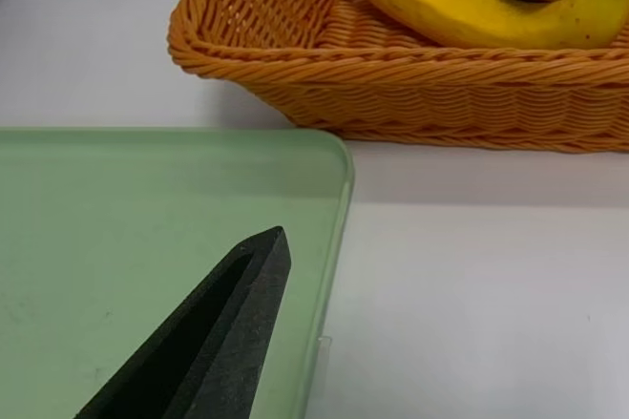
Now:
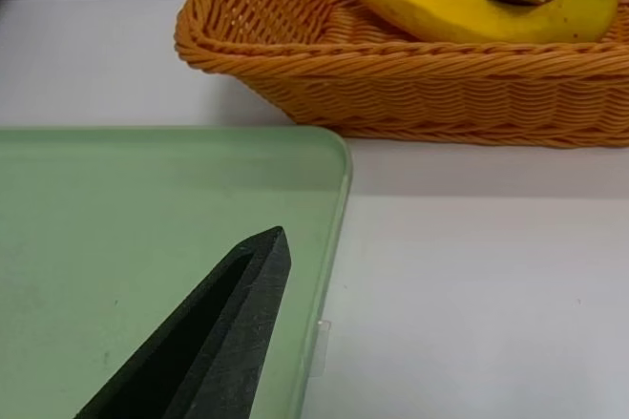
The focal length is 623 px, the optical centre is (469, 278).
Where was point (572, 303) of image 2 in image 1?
[581, 319]
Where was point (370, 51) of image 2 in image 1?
[373, 56]
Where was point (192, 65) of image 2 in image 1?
[186, 69]
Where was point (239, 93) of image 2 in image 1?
[237, 94]
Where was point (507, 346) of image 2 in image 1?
[513, 366]
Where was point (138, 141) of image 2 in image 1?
[134, 143]
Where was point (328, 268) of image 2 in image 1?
[329, 281]
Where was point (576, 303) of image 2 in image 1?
[585, 319]
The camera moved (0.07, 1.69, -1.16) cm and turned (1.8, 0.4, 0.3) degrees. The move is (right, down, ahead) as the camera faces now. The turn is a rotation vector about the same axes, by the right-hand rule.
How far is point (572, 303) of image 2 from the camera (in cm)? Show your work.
Match in image 1: (581, 319)
Lens distortion: small
Without the rotation = (581, 319) rotated by (-1.8, -0.4, -0.3) degrees = (577, 338)
Disparity in y = 338 − 303 = 35 px
Pixels from centre = 338 − 278 = 60 px
Depth = (focal length × move down − pixels from centre × move ahead) / disparity = (623 × 1.69 − 60 × (-1.16)) / 35 = (1052.87 − (-69.6)) / 35 = 1122.47 / 35 = 32.1 cm
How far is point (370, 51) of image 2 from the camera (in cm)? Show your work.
Match in image 1: (373, 56)
Lens distortion: small
Without the rotation = (373, 56) rotated by (-1.8, -0.4, -0.3) degrees = (368, 78)
Disparity in y = 78 − 51 = 27 px
Pixels from centre = 78 − 278 = -200 px
Depth = (focal length × move down − pixels from centre × move ahead) / disparity = (623 × 1.69 − (-200) × (-1.16)) / 27 = (1052.87 − 232) / 27 = 820.87 / 27 = 30.4 cm
